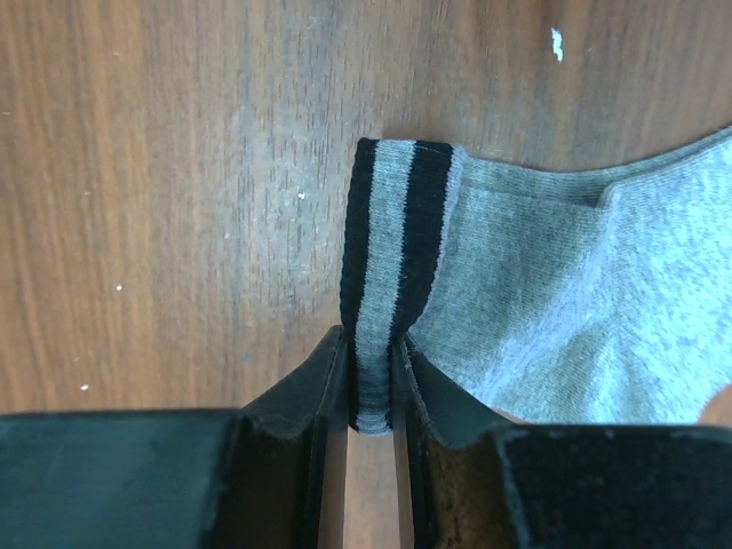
Report the depth value at the point at (197, 272). [metres] Answer in JSON.
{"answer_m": 0.160}
distance camera the point at (90, 73)
[metres] Answer in JSON.
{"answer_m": 0.143}
Judging by depth only, is the point at (14, 142) nearer to the viewer than the point at (386, 525)? Answer in JSON.
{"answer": true}
The point at (349, 162) or the point at (185, 335): which one is nearer the camera? Answer in JSON.
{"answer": "point at (349, 162)"}
From this vantage point, how far off is the point at (88, 510) in metres? Answer in JSON.
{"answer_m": 0.030}
